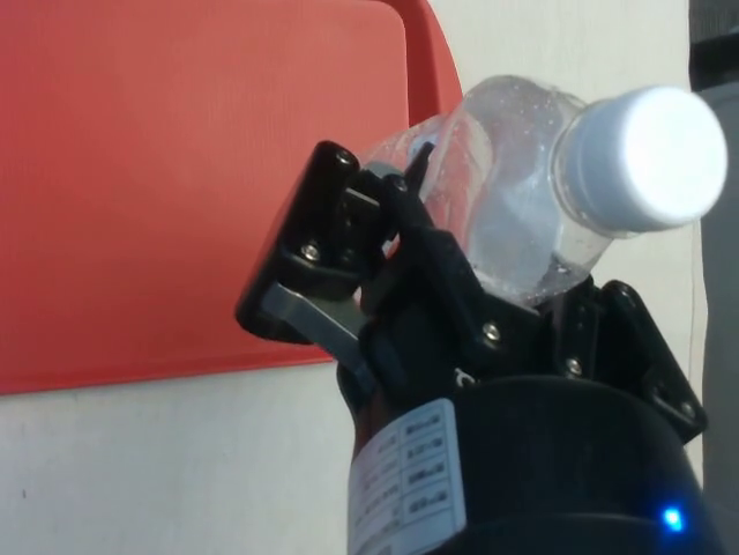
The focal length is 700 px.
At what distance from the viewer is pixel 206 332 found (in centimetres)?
47.6

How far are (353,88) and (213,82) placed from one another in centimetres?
9.7

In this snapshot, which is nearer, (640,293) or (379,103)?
(379,103)

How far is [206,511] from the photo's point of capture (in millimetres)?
485

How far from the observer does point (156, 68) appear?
458 mm

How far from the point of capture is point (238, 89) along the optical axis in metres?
0.474

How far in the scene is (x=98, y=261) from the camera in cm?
45.4

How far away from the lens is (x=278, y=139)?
0.484 metres

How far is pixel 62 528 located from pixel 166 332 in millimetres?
141

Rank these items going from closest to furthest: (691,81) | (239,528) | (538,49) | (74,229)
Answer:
1. (74,229)
2. (239,528)
3. (538,49)
4. (691,81)

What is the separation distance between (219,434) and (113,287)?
0.400ft

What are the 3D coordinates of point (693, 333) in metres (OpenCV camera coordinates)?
(0.269, 0.036, 0.590)

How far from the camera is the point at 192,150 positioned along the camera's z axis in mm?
467

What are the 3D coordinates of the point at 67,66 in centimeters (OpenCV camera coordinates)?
(-18.9, -13.9, 44.2)

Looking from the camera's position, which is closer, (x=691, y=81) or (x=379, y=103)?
(x=379, y=103)

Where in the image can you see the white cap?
(642,155)

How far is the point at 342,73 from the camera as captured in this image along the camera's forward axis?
0.494 meters

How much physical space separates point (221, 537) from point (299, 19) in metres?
0.360
